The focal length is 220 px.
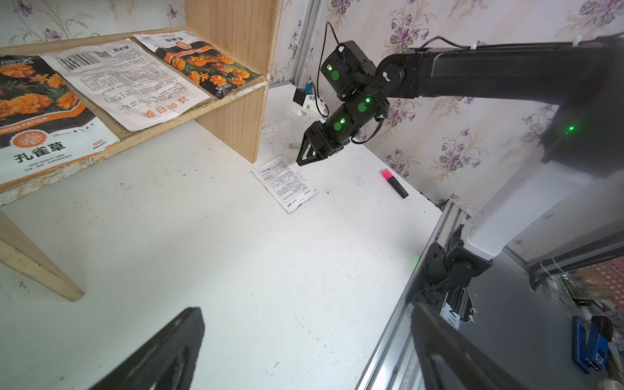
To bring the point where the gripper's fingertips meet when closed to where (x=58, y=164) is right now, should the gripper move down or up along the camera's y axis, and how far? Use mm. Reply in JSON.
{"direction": "up", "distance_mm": 74}

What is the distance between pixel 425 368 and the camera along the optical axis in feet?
0.283

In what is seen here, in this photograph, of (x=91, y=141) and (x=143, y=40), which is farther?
(x=143, y=40)

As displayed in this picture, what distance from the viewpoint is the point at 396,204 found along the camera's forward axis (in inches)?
25.59

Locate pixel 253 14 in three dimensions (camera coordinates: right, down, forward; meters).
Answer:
(-0.087, -0.269, 0.352)

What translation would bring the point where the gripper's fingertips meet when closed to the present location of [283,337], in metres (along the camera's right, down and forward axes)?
(-0.042, 0.179, 0.273)

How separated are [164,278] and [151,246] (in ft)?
0.201

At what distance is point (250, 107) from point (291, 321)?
15.73 inches

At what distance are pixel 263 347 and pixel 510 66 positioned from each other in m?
0.504

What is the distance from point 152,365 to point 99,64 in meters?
0.377

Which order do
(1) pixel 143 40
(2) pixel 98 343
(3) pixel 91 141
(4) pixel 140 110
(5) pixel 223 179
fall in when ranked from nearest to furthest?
1. (3) pixel 91 141
2. (4) pixel 140 110
3. (2) pixel 98 343
4. (1) pixel 143 40
5. (5) pixel 223 179

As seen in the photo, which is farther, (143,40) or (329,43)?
(329,43)

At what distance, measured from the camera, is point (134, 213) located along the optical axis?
16.01 inches

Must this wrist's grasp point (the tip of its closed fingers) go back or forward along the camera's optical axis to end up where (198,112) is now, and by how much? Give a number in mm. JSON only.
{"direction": "forward", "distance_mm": 214}

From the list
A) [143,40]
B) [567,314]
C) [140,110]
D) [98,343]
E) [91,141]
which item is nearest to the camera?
[91,141]

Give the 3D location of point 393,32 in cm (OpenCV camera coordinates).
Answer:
(26.0, -45.7, 66.5)

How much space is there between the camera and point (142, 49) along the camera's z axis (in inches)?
13.01

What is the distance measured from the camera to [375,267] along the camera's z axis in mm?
503

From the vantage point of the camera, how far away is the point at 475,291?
551 mm

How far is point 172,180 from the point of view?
0.468m

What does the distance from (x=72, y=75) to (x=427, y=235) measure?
759 mm

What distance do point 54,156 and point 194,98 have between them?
6.11 inches

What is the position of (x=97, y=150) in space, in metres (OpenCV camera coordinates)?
(-0.213, -0.040, 0.221)

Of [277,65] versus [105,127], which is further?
[277,65]

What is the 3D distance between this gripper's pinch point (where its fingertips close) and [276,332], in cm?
32.7

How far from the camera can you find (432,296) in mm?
490

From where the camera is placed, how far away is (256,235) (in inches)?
18.01
